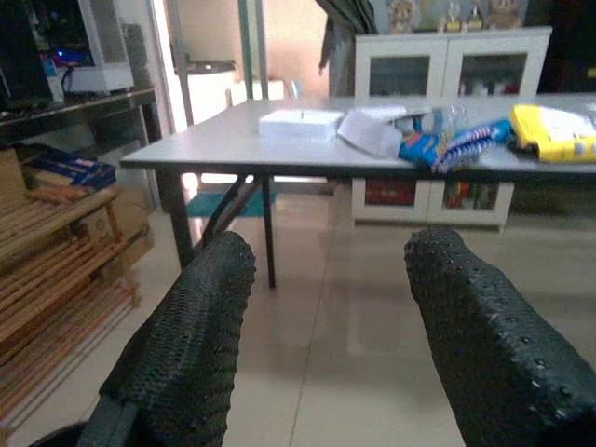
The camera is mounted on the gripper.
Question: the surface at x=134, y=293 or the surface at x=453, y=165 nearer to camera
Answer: The surface at x=453, y=165

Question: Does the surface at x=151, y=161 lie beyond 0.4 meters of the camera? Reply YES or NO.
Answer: YES

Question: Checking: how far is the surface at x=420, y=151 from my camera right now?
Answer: 0.508 meters

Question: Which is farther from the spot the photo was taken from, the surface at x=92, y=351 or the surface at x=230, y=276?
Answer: The surface at x=92, y=351

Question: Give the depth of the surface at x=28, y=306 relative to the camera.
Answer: 0.946 meters

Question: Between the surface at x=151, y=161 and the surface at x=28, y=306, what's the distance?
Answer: 0.632 meters

